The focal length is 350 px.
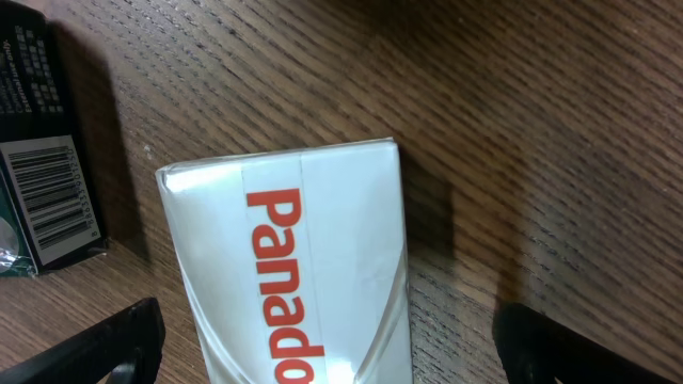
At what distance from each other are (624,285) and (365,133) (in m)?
0.081

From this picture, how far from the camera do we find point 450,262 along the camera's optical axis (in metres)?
0.096

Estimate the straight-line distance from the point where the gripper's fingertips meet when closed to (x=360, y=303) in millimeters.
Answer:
27

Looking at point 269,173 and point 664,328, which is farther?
point 664,328

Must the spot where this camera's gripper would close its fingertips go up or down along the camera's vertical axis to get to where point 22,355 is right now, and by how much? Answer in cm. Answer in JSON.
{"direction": "down", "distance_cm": 2.2}

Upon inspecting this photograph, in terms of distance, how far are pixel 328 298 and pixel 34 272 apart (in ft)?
0.237

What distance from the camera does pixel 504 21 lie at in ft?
0.268

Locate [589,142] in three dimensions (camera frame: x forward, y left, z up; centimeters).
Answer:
(8.6, -6.3, 1.2)

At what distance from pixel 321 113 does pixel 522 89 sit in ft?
0.165

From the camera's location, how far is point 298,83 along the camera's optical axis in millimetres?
89

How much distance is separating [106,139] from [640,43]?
0.457 feet

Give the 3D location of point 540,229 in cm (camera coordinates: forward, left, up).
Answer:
(9.2, -5.4, -1.0)

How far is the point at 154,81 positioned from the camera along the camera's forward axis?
93 millimetres

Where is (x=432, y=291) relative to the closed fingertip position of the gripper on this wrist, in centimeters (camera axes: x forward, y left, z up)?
(0.4, -2.7, 0.6)

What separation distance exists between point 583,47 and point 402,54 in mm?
42

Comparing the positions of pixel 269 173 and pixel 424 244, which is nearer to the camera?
pixel 269 173

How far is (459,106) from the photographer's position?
0.087m

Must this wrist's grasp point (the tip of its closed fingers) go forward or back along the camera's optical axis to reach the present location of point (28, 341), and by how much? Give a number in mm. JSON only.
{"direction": "forward", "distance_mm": 23}

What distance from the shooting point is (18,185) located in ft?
0.262

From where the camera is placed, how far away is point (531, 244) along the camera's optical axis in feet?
0.305

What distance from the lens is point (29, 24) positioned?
0.085 m

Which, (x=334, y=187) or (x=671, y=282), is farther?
(x=671, y=282)

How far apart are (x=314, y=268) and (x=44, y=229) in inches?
2.76

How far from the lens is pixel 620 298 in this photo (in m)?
0.094

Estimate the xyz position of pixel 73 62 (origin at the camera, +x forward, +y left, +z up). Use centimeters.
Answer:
(9.4, 7.3, 3.5)
